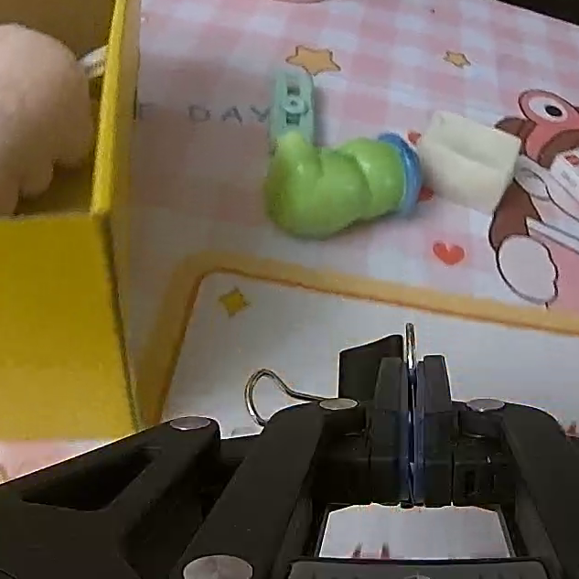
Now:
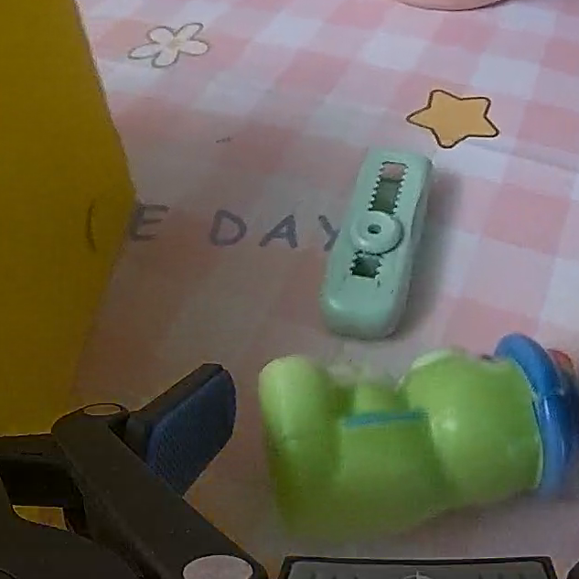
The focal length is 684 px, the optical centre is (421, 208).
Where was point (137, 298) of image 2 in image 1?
[155, 148]
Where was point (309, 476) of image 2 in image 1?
[310, 178]
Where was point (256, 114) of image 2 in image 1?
[194, 57]
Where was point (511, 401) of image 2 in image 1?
[389, 152]
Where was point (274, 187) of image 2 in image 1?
[219, 94]
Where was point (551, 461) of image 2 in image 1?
[409, 182]
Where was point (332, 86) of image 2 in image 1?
[236, 43]
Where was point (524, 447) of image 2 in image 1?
[397, 173]
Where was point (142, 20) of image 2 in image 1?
hidden
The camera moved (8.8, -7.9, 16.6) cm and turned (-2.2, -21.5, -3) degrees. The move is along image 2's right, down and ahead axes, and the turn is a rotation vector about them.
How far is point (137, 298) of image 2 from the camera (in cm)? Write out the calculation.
Match in image 1: (155, 148)
Lens distortion: too large to triangulate
Depth by eye ~ 20.7 cm
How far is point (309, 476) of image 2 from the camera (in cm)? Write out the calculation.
Match in image 1: (310, 178)
Lens distortion: too large to triangulate
Depth by eye ~ 13.1 cm
